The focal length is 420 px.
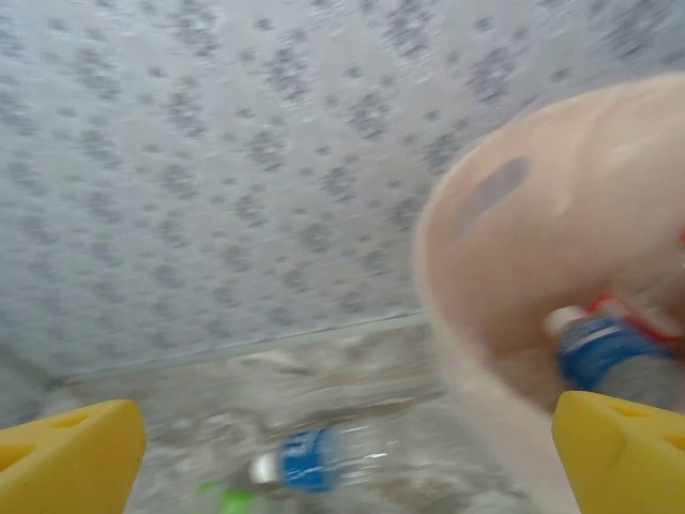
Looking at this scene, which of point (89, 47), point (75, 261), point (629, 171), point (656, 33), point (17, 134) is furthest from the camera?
point (75, 261)

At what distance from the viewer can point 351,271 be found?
0.562 m

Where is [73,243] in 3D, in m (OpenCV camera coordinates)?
(-0.366, -0.019, 0.561)

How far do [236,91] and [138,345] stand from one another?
0.518m

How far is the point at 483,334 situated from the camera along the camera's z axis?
1.177 ft

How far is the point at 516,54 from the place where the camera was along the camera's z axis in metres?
0.360

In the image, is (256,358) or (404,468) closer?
(404,468)

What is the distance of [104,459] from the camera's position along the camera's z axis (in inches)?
3.17

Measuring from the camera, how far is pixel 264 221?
51.1 cm

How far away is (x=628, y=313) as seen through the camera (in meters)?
0.351

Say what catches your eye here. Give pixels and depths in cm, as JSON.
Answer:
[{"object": "table", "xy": [215, 419], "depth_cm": 59.4}]

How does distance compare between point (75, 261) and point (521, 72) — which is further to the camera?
point (75, 261)

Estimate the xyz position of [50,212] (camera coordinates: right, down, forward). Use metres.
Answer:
(-0.372, -0.057, 0.525)

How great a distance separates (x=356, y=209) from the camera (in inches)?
19.28

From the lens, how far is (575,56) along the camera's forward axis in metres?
0.358

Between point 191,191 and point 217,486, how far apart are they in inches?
14.38

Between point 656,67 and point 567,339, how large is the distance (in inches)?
10.04

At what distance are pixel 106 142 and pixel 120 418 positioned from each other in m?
0.448
